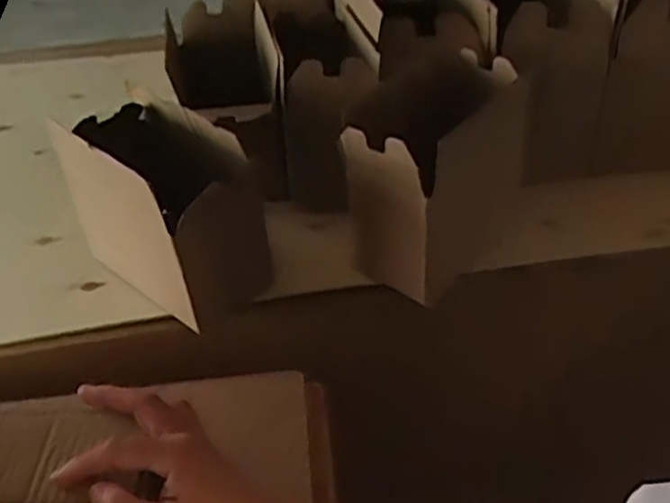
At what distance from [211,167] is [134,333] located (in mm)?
189

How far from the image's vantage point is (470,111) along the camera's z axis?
0.887 metres

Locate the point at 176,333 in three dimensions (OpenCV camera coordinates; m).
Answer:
(-0.163, 0.085, 0.728)

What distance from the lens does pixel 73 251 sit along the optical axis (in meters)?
0.821

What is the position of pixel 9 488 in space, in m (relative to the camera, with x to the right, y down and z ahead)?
(-0.193, 0.140, 0.421)

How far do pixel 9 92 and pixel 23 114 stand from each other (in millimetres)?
47

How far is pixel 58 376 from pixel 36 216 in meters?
0.232

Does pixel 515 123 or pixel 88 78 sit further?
pixel 88 78

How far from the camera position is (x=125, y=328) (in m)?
0.729

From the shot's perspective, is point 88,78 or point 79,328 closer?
point 79,328

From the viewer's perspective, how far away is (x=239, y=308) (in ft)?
2.420

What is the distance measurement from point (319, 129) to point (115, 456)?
48.9 cm

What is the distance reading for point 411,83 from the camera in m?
0.914

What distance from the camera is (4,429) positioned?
0.453 metres

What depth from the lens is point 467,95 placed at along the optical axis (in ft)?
2.782

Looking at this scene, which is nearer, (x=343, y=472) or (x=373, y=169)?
(x=373, y=169)

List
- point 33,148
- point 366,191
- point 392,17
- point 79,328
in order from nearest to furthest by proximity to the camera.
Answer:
point 366,191 → point 79,328 → point 392,17 → point 33,148

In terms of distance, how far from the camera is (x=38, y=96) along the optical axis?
43.19 inches

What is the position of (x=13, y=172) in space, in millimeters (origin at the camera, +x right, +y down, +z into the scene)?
(-437, -107, 965)

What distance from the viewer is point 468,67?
783 mm

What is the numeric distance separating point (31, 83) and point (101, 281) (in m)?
0.481

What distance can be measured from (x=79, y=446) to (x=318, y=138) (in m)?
0.480

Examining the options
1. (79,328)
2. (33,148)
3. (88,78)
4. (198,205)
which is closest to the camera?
(198,205)
